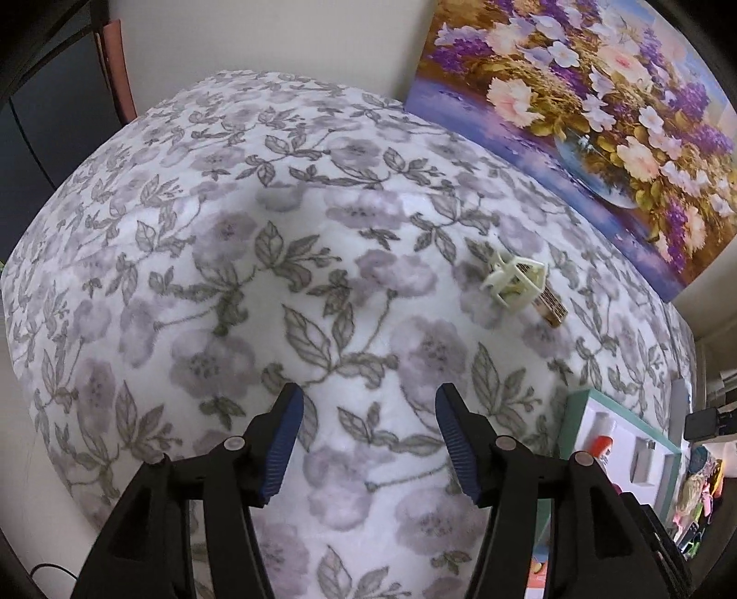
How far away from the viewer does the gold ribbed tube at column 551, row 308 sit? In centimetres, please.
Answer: Approx. 22.8 cm
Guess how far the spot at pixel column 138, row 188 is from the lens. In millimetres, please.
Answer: Approx. 244 mm
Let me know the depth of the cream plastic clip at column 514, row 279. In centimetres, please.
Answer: Approx. 21.1 cm
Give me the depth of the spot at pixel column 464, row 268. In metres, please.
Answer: Approx. 0.247 m
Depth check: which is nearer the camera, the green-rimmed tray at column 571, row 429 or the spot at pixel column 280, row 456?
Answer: The spot at pixel column 280, row 456
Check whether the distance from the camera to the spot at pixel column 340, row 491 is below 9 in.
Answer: Yes
